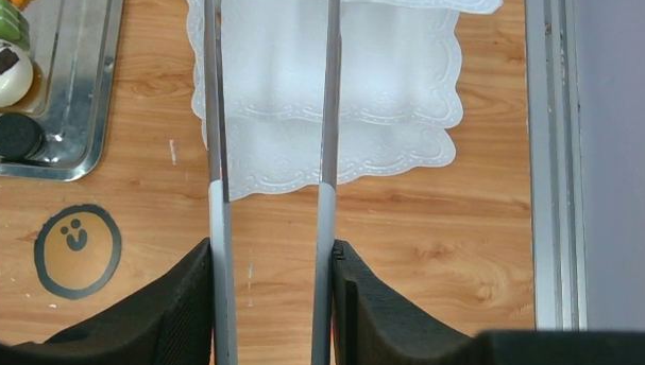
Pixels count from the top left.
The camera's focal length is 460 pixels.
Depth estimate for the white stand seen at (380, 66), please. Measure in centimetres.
The camera is 35 centimetres from the white stand seen at (380, 66).
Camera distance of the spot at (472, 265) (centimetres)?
I'd say 48 centimetres.
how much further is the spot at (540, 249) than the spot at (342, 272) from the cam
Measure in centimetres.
Just about 38 centimetres.
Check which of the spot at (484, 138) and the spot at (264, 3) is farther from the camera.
The more distant is the spot at (484, 138).
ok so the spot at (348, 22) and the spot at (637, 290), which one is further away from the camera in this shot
It's the spot at (637, 290).
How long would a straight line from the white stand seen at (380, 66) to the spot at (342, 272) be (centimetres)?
~27 centimetres
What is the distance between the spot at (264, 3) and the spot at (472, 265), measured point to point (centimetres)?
It comes to 32 centimetres.
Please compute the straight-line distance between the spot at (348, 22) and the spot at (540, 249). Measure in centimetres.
Best guess: 31 centimetres.
